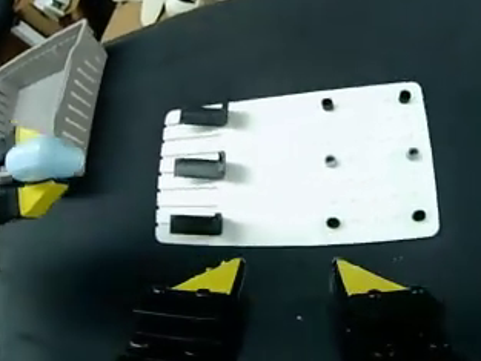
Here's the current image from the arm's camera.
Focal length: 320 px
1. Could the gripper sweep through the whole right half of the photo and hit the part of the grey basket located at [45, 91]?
no
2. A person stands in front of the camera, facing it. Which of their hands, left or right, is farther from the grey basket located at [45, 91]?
left
